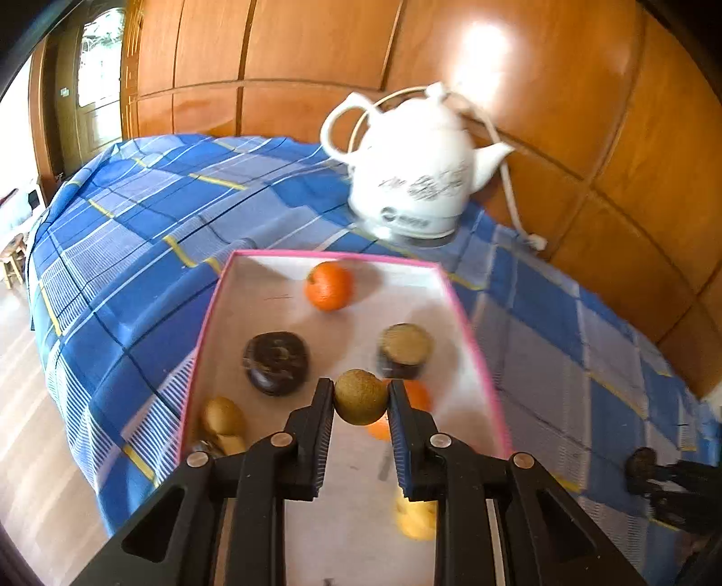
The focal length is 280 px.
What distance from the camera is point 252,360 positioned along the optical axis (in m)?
0.155

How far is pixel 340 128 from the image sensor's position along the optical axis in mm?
461

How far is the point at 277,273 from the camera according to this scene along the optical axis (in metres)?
0.232

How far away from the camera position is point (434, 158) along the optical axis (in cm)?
24.6

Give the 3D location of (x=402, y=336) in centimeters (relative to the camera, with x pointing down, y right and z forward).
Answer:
(1.5, 2.9, 18.5)

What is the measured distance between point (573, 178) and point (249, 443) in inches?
21.15

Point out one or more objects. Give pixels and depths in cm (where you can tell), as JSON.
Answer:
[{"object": "wooden floor", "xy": [27, 428]}, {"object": "small round brown-green fruit", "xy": [361, 396], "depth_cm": 10.1}, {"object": "yellow fruit", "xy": [415, 518], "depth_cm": 10.9}, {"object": "pink-rimmed box", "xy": [469, 333], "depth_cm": 19.9}, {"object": "dark round fruit", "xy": [276, 363], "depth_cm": 15.8}, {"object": "brown fruit", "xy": [223, 417], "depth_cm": 12.9}]

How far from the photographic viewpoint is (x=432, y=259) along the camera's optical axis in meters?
0.304

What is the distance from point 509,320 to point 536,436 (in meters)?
0.126

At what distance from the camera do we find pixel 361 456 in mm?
151

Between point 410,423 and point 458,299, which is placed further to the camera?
point 458,299

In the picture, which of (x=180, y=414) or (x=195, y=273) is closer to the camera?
(x=180, y=414)

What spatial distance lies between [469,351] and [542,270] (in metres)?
0.289

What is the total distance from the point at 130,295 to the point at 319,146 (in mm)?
469

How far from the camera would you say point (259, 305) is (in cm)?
21.3

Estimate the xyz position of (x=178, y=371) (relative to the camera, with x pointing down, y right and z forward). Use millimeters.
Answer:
(39, -126, 160)

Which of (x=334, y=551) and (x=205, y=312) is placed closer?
(x=334, y=551)

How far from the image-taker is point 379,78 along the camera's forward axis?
0.355 metres
